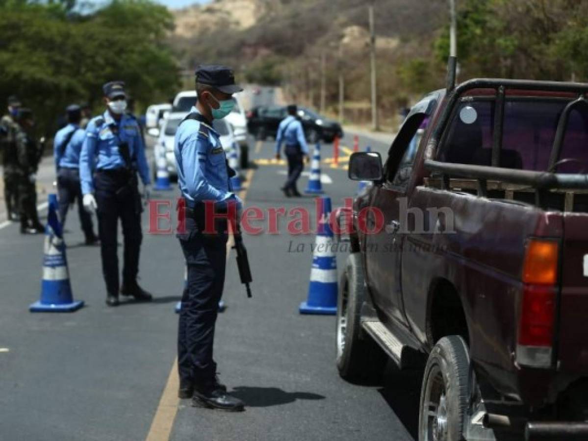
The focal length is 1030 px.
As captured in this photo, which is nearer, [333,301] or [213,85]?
[213,85]

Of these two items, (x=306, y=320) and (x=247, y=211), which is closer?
(x=306, y=320)

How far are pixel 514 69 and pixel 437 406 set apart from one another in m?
21.9

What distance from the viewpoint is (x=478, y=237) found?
4.32 metres

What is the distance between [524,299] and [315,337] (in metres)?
4.75

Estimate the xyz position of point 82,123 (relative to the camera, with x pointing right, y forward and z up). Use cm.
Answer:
(-385, 1873, 177)

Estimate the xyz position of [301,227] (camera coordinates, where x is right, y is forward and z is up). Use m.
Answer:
(0.11, 16.05, -0.10)

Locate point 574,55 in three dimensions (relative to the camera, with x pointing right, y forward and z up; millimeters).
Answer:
(4656, 17094, 2739)

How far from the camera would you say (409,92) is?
223 feet

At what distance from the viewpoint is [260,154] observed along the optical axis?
36.7 meters

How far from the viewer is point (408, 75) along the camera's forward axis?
177 ft

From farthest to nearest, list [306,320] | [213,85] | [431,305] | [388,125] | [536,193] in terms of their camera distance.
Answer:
[388,125] > [306,320] > [213,85] > [431,305] > [536,193]

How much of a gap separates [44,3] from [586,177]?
186ft

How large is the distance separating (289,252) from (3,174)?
5.41 meters

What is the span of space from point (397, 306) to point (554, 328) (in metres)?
2.04

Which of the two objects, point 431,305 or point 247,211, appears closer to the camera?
point 431,305

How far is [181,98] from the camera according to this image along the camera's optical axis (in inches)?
1103

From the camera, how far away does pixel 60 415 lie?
627cm

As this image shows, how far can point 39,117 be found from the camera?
41344mm

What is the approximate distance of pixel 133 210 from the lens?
966cm

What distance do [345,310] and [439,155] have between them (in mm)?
2111

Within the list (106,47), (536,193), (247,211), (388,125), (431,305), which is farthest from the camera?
(388,125)

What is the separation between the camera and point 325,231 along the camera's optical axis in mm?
9305
